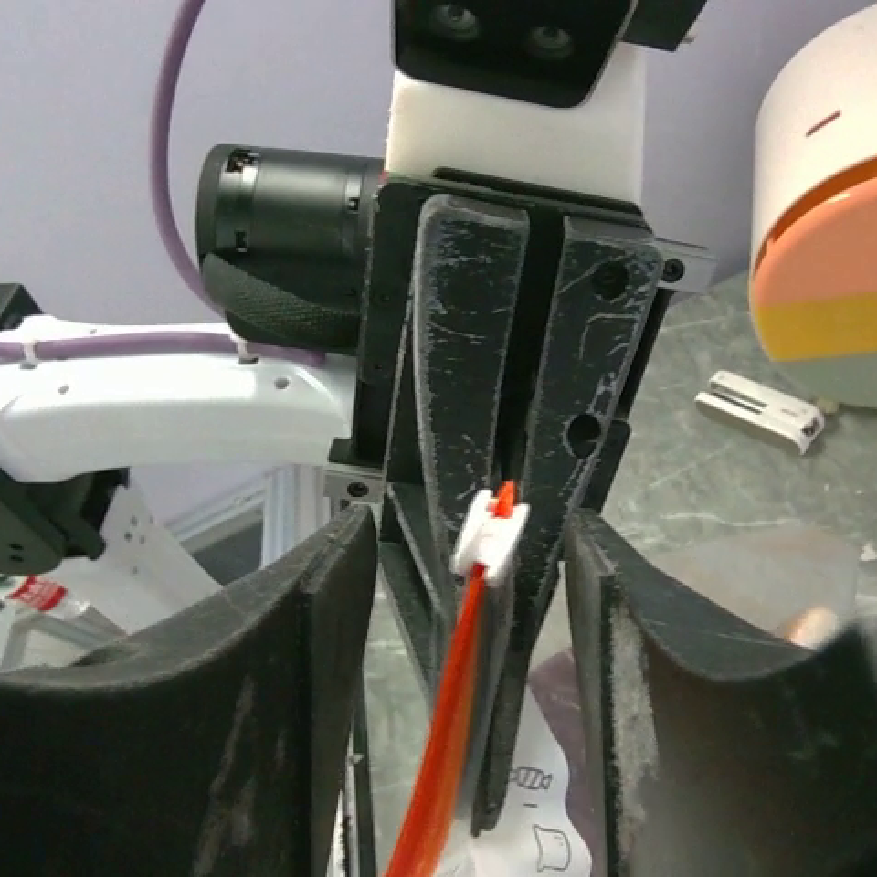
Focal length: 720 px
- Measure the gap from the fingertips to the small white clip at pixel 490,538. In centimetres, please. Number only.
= 0.8
